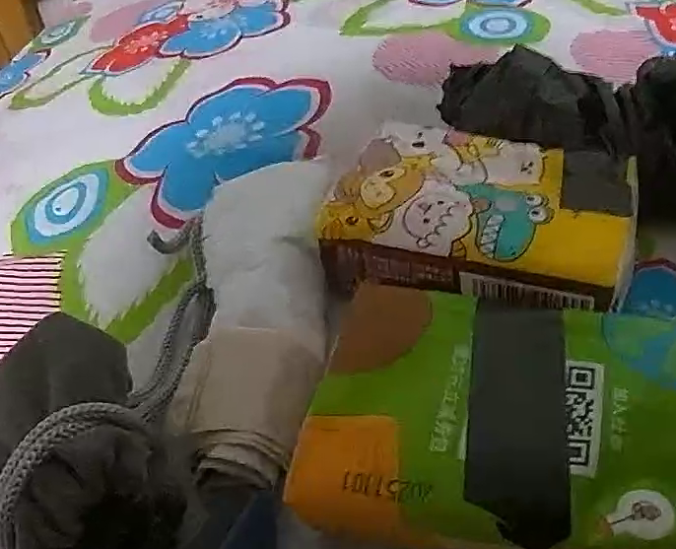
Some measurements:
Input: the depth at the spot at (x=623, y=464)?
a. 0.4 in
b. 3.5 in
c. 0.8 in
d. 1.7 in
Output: b
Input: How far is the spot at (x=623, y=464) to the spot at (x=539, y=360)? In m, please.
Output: 0.025 m
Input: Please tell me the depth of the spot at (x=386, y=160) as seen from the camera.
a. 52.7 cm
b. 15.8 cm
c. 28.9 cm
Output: b
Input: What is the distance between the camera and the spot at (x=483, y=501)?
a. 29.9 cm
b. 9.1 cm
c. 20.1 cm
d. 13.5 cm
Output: b
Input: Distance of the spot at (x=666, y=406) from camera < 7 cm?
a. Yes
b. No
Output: b
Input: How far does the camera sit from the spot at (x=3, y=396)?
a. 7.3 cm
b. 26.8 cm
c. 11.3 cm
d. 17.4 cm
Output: c
